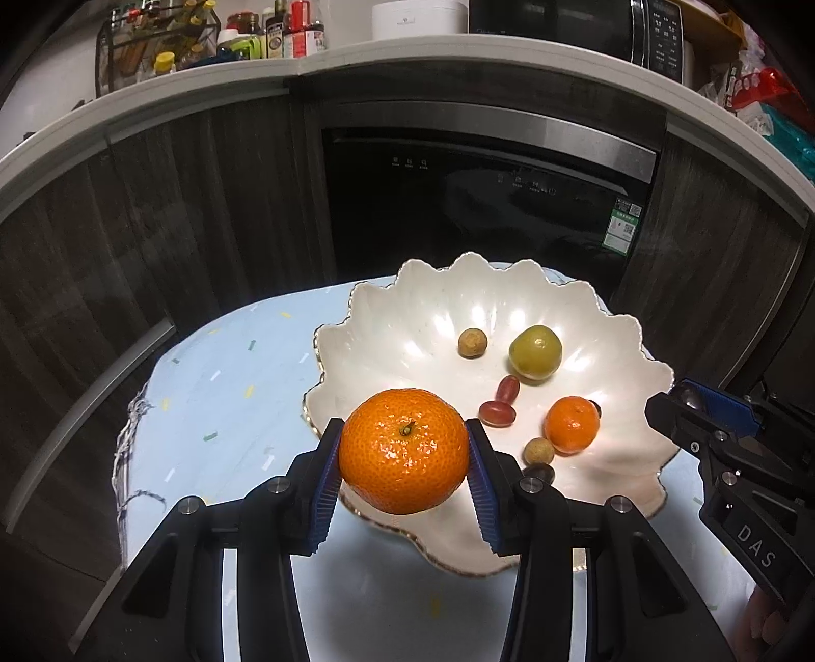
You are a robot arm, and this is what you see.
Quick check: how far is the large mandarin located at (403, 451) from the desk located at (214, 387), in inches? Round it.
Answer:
My estimate is 10 in.
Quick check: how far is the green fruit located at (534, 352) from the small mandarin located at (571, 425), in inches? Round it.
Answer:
My estimate is 3 in.
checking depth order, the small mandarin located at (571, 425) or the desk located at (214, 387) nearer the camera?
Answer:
The small mandarin sits closer.
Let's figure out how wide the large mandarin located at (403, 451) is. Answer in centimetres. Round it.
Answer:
Something like 4 cm.
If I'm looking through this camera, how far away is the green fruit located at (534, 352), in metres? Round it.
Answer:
Roughly 0.24 m.
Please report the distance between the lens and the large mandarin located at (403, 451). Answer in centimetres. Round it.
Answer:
9 cm.
